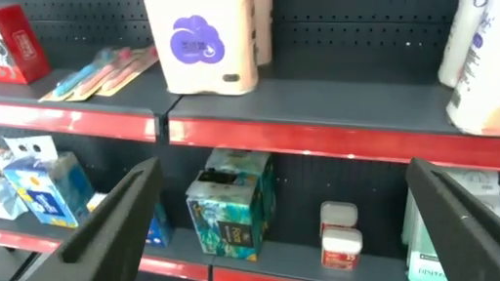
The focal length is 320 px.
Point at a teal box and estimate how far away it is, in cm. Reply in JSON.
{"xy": [51, 183], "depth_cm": 71.3}
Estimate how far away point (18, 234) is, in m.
0.808
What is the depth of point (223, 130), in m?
0.466
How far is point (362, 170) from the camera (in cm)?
78.9
